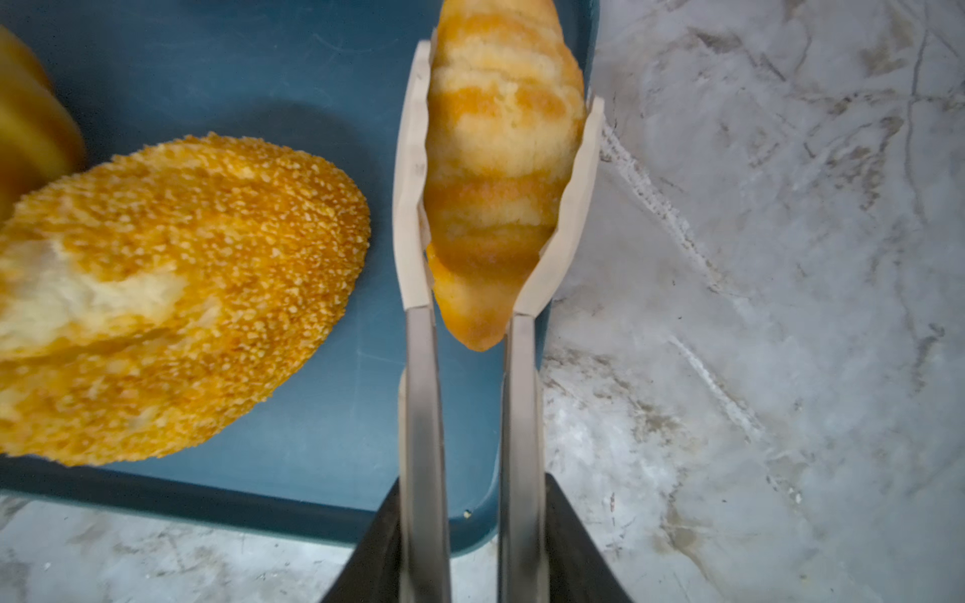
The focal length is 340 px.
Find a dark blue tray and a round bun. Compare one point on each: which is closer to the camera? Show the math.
Dark blue tray: at (293, 72), depth ≈ 15.1 cm
Round bun: at (182, 260), depth ≈ 10.5 cm
Compare the depths: 10.5 < 15.1
Closer to the camera: round bun
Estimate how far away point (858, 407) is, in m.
0.175
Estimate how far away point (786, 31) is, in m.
0.162
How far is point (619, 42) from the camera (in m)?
0.160
